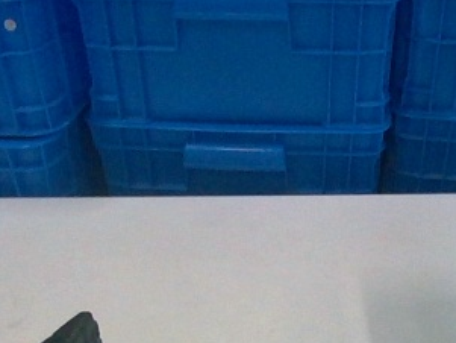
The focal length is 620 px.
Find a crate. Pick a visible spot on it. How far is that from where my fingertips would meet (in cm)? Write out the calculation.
Where the fingertips would meet: at (358, 321), depth ≈ 10.0 cm
Crate: at (281, 41), depth ≈ 57.7 cm
Ahead = object depth − fingertip depth = 57.7 − 10.0 = 47.7 cm
Right of the fingertips ≈ -3.1 cm
Down from the fingertips ≈ -15.5 cm
Straight-line distance = √(ahead² + right² + down²) = √(47.7² + (-3.1)² + (-15.5)²) = 50.3 cm
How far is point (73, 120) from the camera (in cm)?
62.1
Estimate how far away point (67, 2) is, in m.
0.58
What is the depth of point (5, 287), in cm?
48.8
